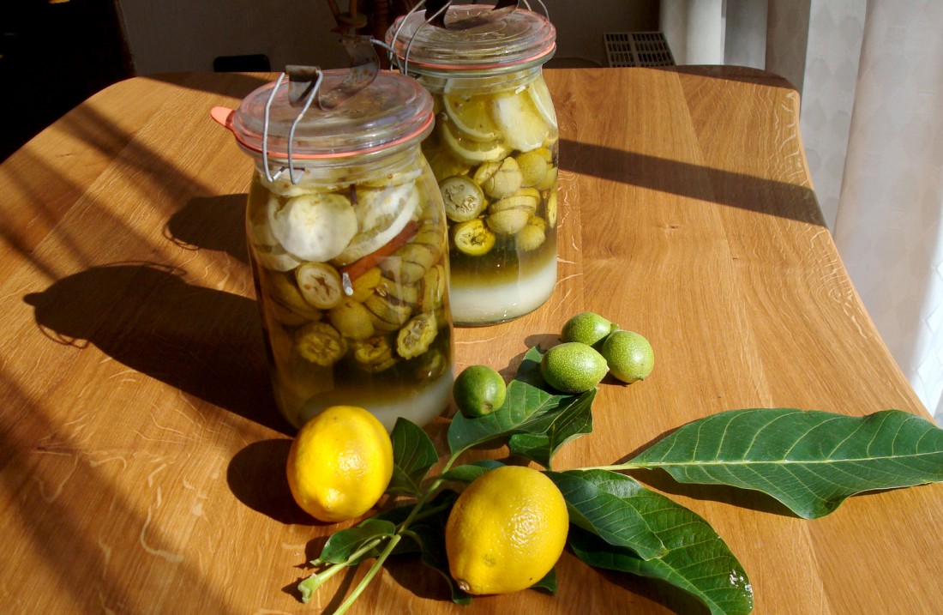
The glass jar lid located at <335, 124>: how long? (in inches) 4.3in.
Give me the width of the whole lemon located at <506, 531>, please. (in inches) 2.4in.
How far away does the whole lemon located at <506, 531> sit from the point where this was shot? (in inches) 27.8in.
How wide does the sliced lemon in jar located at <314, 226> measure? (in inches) 1.9in.
